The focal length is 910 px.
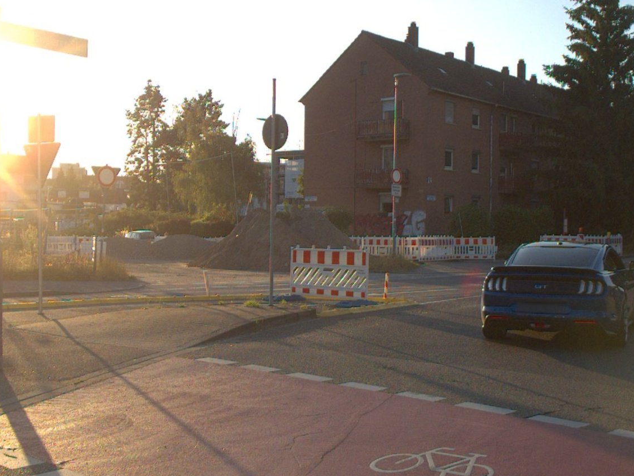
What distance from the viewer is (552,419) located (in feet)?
25.4

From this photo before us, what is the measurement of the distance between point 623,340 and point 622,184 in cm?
4557

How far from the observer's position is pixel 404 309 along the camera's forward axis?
17.3m

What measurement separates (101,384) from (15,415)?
145 cm

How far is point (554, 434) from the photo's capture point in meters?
7.24

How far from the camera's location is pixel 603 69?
54892mm

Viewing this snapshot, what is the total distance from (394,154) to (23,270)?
38.5 metres

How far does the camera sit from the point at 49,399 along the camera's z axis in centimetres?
805

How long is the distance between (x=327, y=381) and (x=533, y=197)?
5841 cm

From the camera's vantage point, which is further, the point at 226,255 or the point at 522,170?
the point at 522,170

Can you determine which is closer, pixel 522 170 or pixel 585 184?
pixel 585 184

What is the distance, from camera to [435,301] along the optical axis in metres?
19.5

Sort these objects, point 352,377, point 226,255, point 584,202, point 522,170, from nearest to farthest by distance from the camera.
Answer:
point 352,377
point 226,255
point 584,202
point 522,170

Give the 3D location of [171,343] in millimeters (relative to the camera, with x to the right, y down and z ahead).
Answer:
(-1888, 1306, 11764)

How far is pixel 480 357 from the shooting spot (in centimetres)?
1101

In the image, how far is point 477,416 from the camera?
7.76 meters

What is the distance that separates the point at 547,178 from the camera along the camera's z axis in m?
59.1

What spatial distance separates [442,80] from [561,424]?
167 ft

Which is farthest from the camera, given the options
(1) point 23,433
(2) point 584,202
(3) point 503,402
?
(2) point 584,202

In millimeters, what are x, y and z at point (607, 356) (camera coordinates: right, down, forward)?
(3594, 1397, 11250)

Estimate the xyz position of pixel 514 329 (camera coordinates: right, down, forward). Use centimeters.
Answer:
(249, 110, 1147)

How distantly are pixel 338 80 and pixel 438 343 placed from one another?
46773 millimetres
